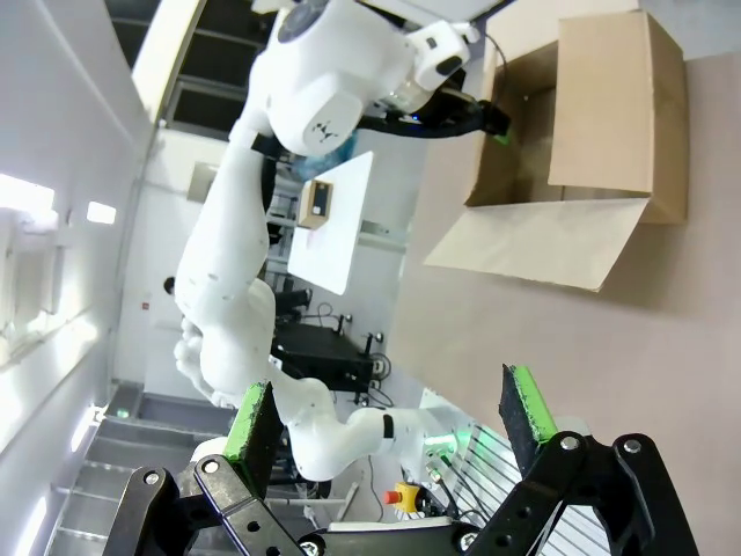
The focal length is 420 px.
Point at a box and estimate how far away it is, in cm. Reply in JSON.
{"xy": [317, 191], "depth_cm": 201.3}
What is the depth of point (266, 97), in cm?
41.6
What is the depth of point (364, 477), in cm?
305.9
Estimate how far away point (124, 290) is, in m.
5.630
